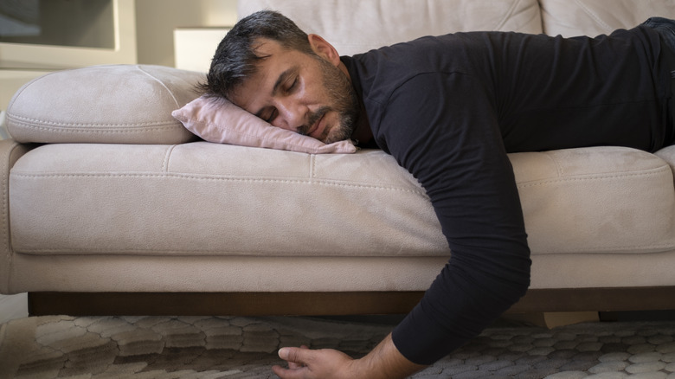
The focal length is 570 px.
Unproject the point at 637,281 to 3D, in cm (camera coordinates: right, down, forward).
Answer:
(57, 17, 107)

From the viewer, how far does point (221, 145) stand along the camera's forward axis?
1.10m

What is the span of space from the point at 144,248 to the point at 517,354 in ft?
2.54

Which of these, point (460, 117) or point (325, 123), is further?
point (325, 123)

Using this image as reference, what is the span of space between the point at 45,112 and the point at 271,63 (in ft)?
1.45

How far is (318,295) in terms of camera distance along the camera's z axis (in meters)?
1.07

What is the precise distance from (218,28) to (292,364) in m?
1.93

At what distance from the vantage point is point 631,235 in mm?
1024

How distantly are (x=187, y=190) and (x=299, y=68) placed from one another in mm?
346

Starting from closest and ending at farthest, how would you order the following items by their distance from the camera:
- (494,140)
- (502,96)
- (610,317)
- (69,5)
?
(494,140) < (502,96) < (610,317) < (69,5)

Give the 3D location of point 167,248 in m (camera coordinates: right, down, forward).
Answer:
(-0.31, 0.11, 1.03)

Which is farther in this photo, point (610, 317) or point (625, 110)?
point (610, 317)

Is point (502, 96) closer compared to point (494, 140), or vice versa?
point (494, 140)

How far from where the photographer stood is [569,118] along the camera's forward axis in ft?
3.74

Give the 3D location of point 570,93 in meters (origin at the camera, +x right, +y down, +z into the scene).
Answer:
(0.47, -0.19, 1.13)

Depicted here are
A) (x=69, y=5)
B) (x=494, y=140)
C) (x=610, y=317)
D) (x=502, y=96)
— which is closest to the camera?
(x=494, y=140)

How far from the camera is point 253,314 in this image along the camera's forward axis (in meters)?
1.08

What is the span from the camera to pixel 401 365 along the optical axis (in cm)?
92

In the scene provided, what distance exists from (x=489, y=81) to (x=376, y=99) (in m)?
0.22

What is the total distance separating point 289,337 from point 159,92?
609mm

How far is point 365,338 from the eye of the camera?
1299 millimetres

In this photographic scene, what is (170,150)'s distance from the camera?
1062 millimetres

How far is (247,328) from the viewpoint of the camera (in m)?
1.34
